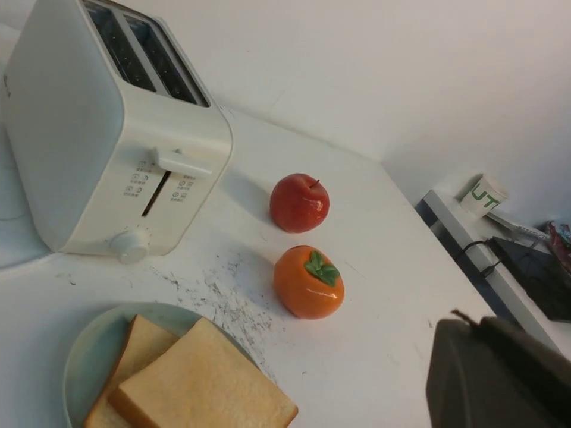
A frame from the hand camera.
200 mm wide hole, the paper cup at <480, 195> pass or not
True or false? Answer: true
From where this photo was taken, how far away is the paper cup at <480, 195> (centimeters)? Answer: About 134.8 cm.
